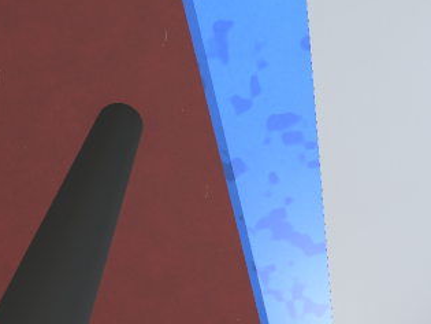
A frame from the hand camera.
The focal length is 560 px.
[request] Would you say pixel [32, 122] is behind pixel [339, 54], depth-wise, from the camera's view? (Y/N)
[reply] Y.
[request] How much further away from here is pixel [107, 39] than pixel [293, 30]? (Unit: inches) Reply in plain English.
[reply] Pixel [107, 39] is more remote from the camera than pixel [293, 30] by 36.1 inches.
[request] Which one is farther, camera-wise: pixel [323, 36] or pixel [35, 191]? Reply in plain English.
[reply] Between pixel [35, 191] and pixel [323, 36], the one that lies farther from the camera is pixel [35, 191].
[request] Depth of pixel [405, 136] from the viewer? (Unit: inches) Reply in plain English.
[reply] The z-distance from the camera to pixel [405, 136] is 4.4 inches.
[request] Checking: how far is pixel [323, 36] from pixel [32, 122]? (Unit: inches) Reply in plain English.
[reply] The distance of pixel [323, 36] from pixel [32, 122] is about 41.1 inches.
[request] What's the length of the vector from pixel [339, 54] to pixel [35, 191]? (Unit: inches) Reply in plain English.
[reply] Measured point to point, pixel [339, 54] and pixel [35, 191] are 43.4 inches apart.
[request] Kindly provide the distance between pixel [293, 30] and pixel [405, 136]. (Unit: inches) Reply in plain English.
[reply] The estimated distance from pixel [405, 136] to pixel [293, 30] is 1.2 inches.
